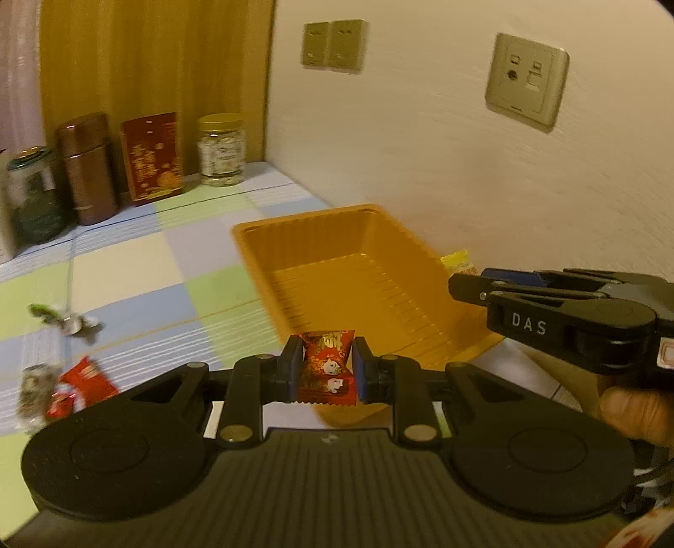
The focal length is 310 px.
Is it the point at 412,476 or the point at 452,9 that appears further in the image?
the point at 452,9

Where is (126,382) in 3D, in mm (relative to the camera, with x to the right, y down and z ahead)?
(-198, 114, 248)

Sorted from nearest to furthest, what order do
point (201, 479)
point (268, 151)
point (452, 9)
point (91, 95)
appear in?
point (201, 479) < point (452, 9) < point (91, 95) < point (268, 151)

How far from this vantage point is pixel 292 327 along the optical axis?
33.3cm

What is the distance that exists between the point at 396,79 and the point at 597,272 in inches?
13.54

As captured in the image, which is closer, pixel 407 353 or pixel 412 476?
pixel 412 476

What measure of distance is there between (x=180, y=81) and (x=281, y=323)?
1.820 feet

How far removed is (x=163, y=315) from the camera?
325 millimetres

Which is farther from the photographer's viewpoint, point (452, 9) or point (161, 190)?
point (161, 190)

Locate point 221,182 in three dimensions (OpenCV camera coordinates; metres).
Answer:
(-0.214, -0.169, 0.593)

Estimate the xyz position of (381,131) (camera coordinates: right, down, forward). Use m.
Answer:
(0.076, -0.195, 0.422)

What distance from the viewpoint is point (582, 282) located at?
0.151m

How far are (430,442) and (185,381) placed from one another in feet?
0.224

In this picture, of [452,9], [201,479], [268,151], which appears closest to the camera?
[201,479]

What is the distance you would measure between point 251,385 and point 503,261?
1.094 feet

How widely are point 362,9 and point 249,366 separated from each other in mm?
500

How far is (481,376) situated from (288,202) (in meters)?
0.520

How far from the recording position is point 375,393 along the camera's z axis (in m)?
0.098

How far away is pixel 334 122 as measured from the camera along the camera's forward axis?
0.495 metres

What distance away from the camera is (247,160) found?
0.709m

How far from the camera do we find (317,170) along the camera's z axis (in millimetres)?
574

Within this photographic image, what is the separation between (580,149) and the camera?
213mm

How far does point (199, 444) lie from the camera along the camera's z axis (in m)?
0.054
